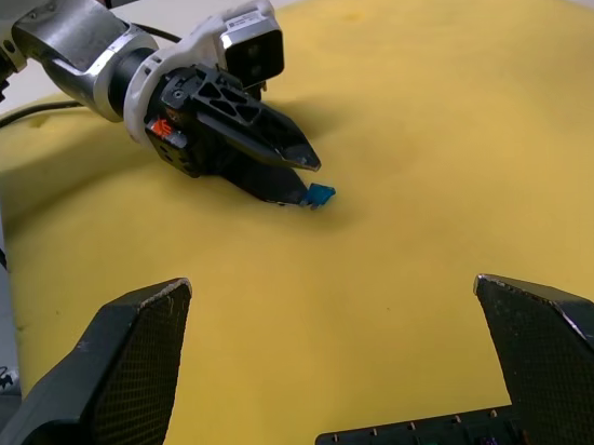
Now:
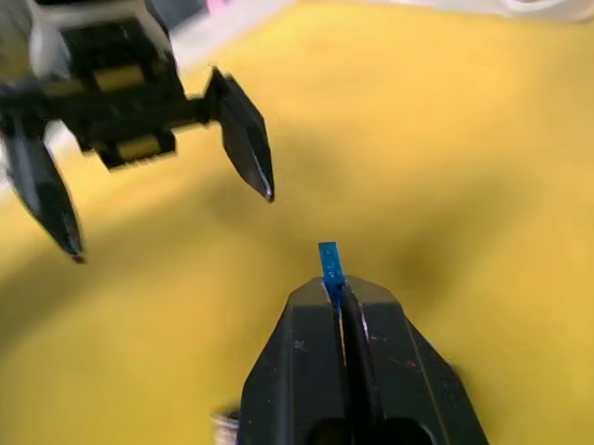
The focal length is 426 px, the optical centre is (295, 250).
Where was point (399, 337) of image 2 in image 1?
on the gripper
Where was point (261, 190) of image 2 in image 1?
moved
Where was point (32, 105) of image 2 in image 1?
moved
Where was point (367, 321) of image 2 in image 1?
on the gripper
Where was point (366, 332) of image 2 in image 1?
on the gripper
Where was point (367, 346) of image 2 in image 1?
on the gripper
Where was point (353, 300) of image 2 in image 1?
on the gripper
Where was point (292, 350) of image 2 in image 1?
on the gripper
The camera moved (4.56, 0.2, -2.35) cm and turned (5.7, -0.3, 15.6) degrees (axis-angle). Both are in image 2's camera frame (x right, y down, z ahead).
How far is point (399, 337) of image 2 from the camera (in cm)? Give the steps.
In image 1: it moves with the camera, so can't triangulate
Estimated depth ~ 6.9 cm
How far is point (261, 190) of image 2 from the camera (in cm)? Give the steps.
In image 1: it moved, so can't triangulate
Estimated depth ~ 18.0 cm
